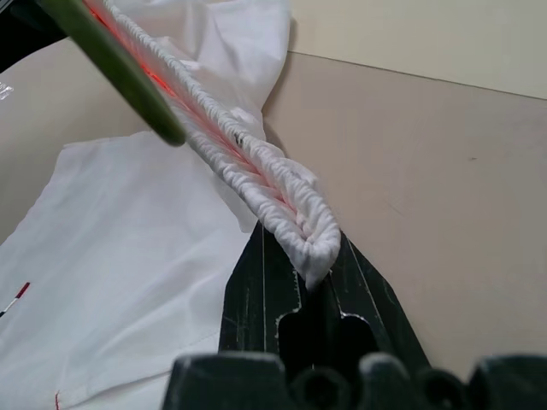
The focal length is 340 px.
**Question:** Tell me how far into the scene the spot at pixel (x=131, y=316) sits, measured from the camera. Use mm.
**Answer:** 196 mm

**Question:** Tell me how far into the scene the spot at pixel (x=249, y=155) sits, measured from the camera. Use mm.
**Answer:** 84 mm

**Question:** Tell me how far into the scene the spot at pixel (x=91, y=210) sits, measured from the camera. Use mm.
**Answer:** 272 mm

